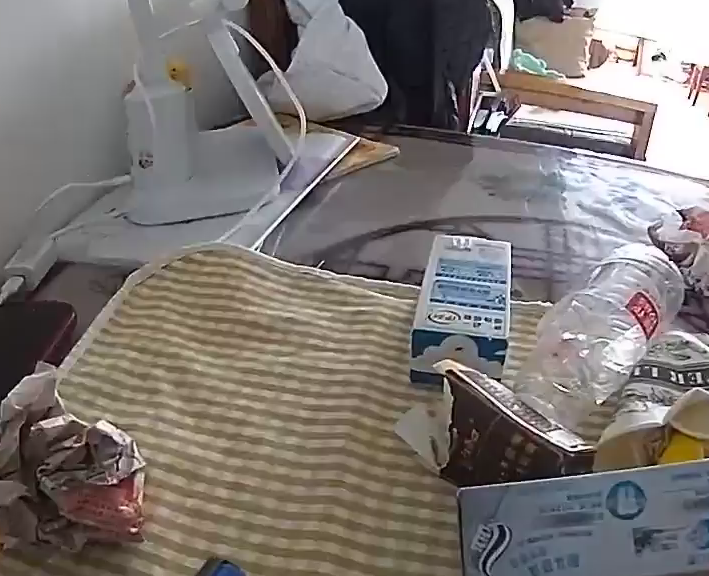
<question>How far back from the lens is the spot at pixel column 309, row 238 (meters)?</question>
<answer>About 0.493 m.</answer>
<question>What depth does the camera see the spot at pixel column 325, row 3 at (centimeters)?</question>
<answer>About 77.1 cm.</answer>
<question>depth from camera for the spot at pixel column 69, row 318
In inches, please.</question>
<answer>About 14.8 in.</answer>
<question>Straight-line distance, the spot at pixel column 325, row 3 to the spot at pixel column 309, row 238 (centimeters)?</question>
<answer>About 44.2 cm.</answer>
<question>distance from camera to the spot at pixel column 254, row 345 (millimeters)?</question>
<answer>About 368 mm.</answer>
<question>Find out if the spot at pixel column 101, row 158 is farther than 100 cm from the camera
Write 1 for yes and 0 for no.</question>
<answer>0</answer>
